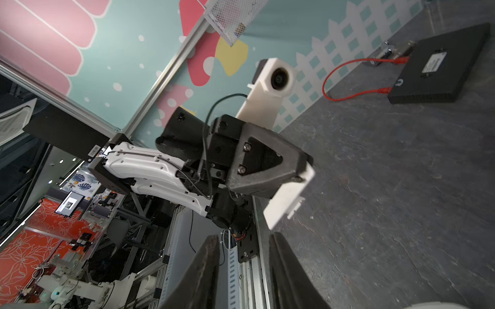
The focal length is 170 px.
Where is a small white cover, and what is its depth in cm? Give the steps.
Position in the image: (289, 198)
Edge pixels: (279, 188), (300, 204)
Span in the image = √((300 − 279)² + (204 − 188)²) = 26 px
Real span ≈ 2.0 cm
Depth = focal length × real span ÷ span in the image = 170 × 2.0 ÷ 26 = 13.1 cm
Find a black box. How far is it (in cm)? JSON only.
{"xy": [442, 66], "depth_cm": 34.0}
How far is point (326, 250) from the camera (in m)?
0.340
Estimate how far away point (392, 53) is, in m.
0.461
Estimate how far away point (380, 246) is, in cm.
28.6
